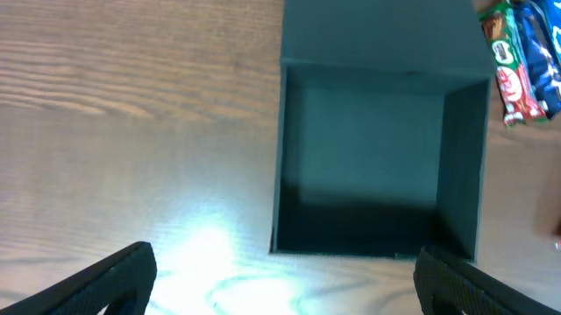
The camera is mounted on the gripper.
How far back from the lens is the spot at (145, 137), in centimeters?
34.5
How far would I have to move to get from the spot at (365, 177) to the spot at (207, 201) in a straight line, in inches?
7.6
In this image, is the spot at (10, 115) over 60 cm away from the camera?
no
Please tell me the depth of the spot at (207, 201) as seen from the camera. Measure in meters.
0.347
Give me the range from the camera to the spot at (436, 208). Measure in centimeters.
34.4
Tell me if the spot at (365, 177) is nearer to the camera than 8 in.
no
